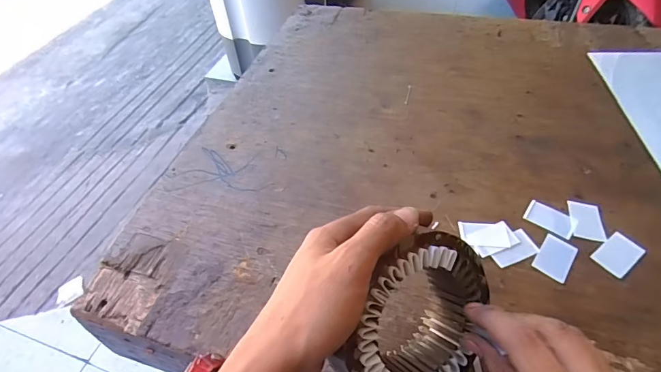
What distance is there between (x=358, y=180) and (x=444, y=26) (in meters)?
0.377

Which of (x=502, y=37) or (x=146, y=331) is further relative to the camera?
(x=502, y=37)

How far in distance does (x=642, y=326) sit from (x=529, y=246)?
0.100 m

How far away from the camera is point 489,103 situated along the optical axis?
53.7cm

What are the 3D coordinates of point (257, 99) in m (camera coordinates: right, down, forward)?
(-0.105, -0.125, 0.575)

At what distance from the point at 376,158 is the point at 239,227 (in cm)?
17.9

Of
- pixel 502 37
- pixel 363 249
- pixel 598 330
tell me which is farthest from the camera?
pixel 502 37

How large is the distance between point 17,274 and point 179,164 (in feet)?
4.995

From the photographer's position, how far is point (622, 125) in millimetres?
505

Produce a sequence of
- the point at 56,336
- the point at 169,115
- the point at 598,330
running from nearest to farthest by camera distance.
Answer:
the point at 598,330
the point at 56,336
the point at 169,115

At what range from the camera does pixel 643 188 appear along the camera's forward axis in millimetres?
432

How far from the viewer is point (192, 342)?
34.1cm

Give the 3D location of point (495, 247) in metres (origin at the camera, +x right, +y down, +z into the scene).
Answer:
(0.155, 0.058, 0.388)

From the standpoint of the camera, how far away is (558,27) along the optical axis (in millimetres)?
673

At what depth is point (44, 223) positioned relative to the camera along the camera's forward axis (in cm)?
178.9

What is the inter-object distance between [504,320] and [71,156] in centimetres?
263.2

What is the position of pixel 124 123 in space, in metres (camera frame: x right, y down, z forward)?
(-1.265, -0.383, 2.420)

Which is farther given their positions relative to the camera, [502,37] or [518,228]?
[502,37]

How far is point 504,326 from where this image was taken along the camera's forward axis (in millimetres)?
242

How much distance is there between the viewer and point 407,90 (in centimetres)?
57.3

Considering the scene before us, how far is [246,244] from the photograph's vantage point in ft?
1.329

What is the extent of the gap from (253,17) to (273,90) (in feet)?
3.448

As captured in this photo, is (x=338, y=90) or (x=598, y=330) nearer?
(x=598, y=330)
